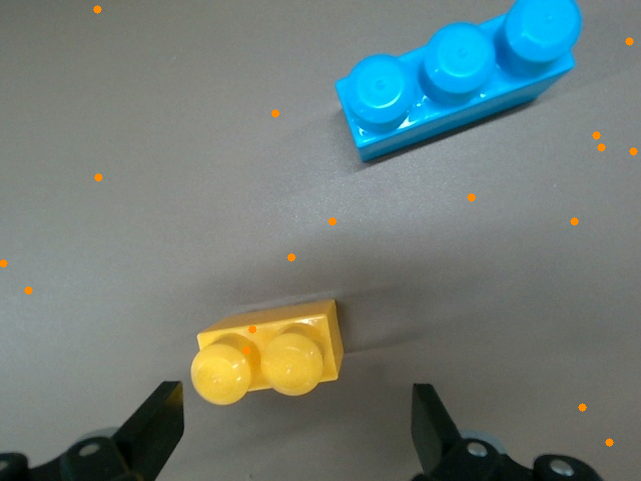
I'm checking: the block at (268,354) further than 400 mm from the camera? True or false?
False.
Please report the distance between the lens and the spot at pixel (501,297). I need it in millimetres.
199 mm.
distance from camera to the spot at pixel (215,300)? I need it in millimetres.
215 mm.
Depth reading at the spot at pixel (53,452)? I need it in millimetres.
231 mm.
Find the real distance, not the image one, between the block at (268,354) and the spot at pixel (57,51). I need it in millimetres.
209 mm.
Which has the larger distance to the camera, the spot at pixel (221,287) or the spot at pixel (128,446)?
The spot at pixel (221,287).
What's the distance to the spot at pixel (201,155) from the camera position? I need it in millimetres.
212 mm.
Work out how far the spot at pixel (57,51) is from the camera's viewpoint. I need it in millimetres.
218 mm.
